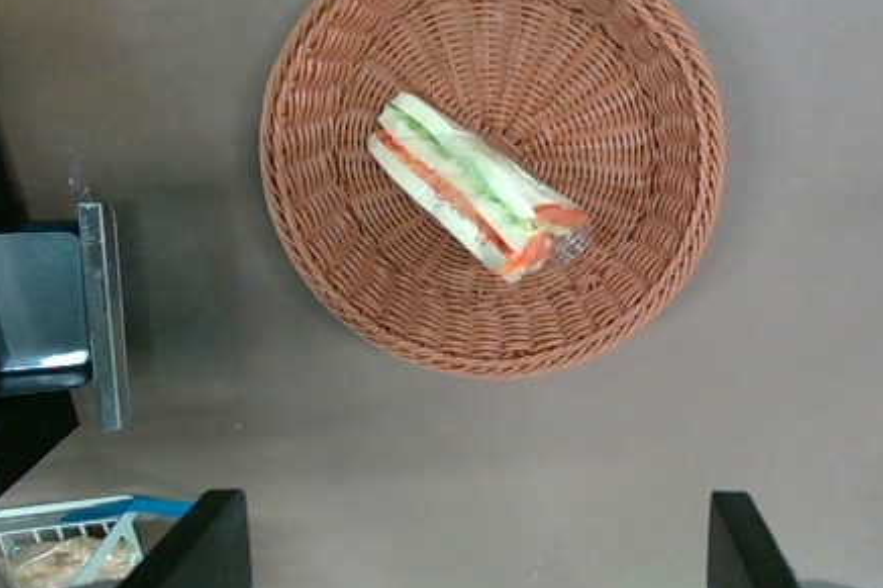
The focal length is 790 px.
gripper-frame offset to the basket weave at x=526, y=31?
right 0.4 centimeters, up 13.6 centimeters, forward 37.1 centimeters
